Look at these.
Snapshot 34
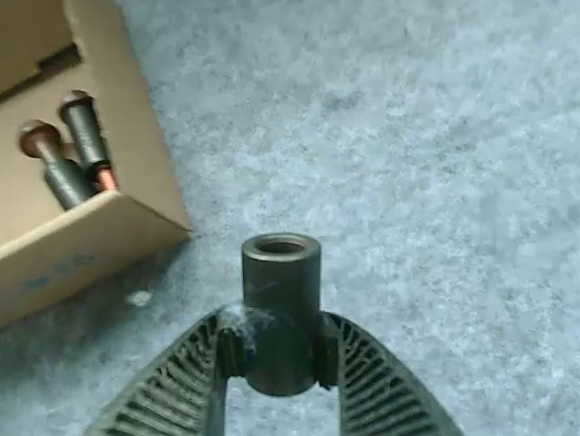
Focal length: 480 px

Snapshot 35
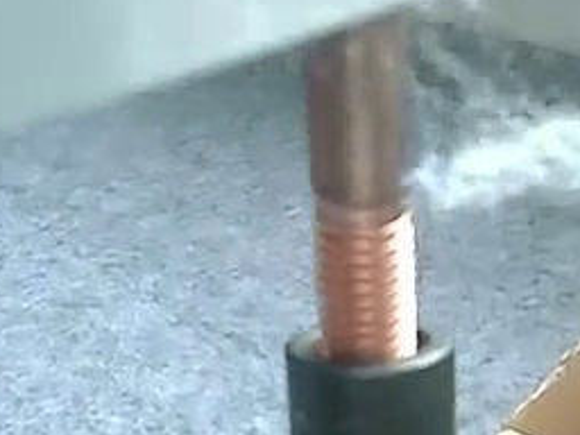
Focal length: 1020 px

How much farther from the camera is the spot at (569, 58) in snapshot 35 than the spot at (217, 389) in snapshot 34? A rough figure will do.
48 centimetres

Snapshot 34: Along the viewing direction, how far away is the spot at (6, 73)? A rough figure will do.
26 centimetres

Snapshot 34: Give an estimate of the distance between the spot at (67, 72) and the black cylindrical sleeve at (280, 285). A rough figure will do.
22 centimetres

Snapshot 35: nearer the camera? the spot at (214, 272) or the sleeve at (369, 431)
The sleeve at (369, 431)

